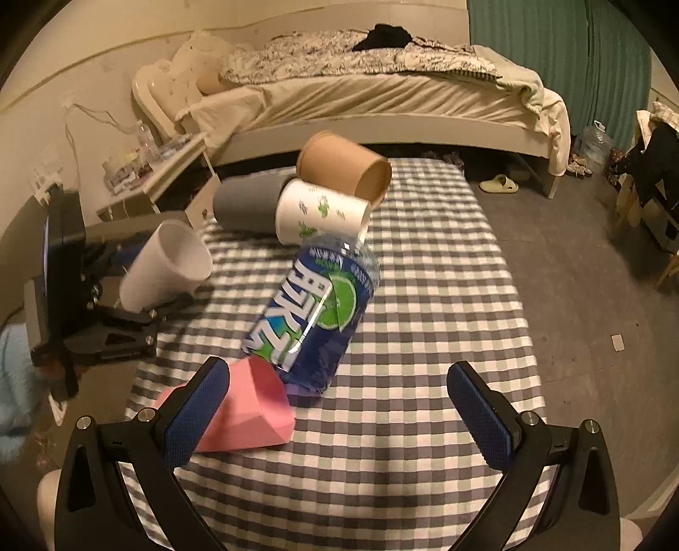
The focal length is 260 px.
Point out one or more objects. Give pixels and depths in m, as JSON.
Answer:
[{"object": "bed", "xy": [382, 98], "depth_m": 0.861}, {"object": "bedside stand", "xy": [161, 170], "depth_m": 0.727}, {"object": "pink block", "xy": [251, 411], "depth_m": 0.128}, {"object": "blue-labelled bottle", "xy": [314, 314], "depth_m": 0.158}]

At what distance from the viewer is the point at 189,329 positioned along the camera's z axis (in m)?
0.236

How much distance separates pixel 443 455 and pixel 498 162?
5.314ft

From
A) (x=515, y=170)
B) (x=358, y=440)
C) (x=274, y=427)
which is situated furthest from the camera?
(x=515, y=170)

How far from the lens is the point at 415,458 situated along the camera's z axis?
0.487 feet

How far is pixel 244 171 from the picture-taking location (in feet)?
4.391

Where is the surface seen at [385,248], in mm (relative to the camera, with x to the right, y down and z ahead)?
(49, -38, 270)

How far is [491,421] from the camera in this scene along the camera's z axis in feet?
0.220

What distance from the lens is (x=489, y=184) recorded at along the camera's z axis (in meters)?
1.126

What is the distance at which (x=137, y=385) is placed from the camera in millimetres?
200

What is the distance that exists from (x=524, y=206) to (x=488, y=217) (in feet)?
0.928

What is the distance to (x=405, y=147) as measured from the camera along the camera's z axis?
115.2cm

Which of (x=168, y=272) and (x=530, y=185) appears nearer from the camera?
(x=168, y=272)

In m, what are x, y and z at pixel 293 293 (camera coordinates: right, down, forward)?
(-0.030, 0.006, 0.168)

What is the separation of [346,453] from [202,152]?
1.260m

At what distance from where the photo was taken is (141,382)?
0.665 feet

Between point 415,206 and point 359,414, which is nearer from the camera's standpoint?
point 359,414

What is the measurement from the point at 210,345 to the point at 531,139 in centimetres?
140.0
